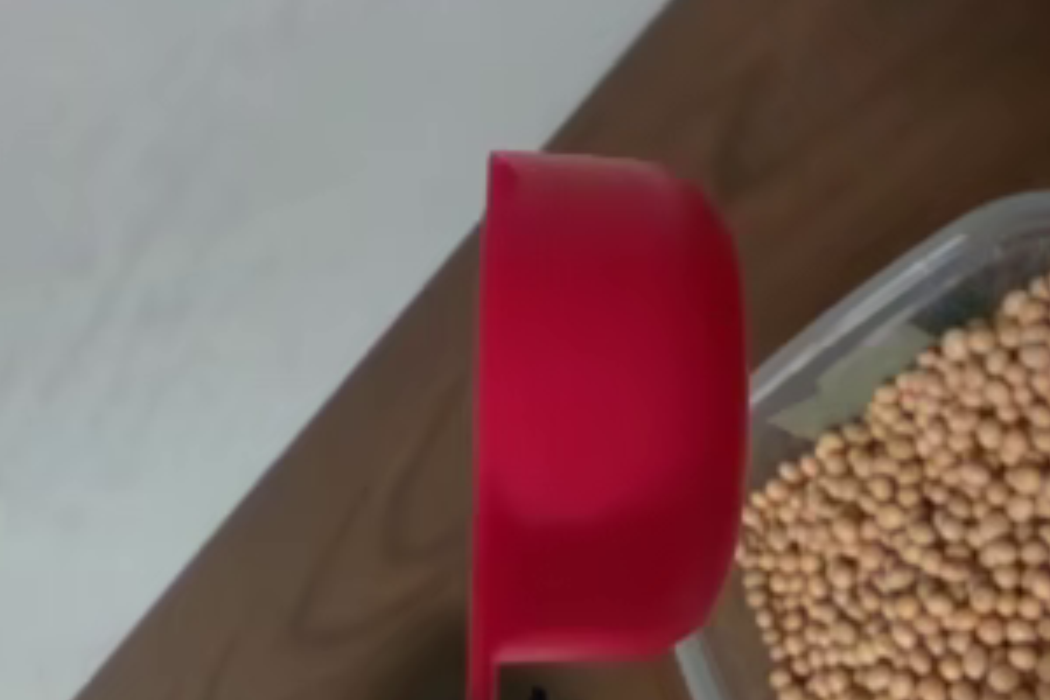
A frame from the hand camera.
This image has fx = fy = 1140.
1.4 inches of clearance, enough for the glossy red scoop at (607, 421)?
A. No
B. Yes

B

Quick question, how long is the glossy red scoop at (607, 421)?
A. 1.7 inches
B. 1.2 inches

A

What's the depth of the glossy red scoop at (607, 421) in this frame?
A. 7.5 inches
B. 15.7 inches
C. 3.6 inches

C

